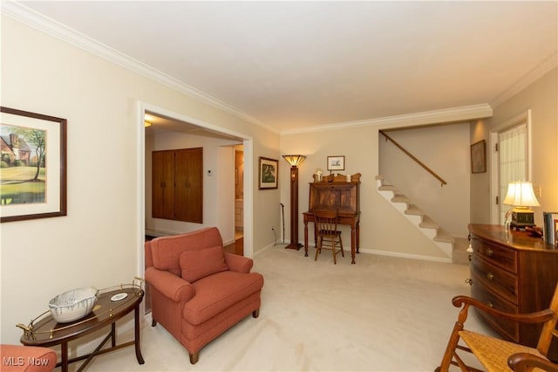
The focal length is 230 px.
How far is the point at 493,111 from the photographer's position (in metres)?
3.45

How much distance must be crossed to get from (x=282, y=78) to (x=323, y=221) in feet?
8.32

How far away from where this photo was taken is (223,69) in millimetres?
2320

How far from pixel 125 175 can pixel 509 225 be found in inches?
149

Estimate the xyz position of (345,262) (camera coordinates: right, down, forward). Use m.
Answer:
(1.13, 1.29, 3.87)

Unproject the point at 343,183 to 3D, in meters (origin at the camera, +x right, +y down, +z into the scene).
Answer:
(1.23, -0.04, 4.33)

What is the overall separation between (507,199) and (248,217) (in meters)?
3.38

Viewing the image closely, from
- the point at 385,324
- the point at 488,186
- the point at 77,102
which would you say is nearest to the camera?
the point at 77,102

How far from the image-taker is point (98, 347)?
178 cm

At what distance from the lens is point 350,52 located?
6.68 ft

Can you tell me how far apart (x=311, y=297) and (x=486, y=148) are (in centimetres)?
368

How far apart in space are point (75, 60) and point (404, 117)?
4371 millimetres

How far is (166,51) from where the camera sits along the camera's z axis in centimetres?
202

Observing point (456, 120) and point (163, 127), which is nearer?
point (456, 120)

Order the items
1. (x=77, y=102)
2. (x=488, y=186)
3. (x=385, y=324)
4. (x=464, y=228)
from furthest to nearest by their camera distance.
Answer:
(x=464, y=228)
(x=488, y=186)
(x=385, y=324)
(x=77, y=102)

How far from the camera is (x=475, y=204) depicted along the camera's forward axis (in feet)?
14.0

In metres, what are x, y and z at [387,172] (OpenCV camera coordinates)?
(2.44, -0.30, 5.14)

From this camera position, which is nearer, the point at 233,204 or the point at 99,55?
the point at 99,55

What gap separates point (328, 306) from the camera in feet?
8.16

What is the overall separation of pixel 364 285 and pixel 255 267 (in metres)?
1.64

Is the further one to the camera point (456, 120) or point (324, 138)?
point (324, 138)

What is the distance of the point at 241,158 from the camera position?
695 centimetres

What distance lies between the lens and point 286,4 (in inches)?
58.2
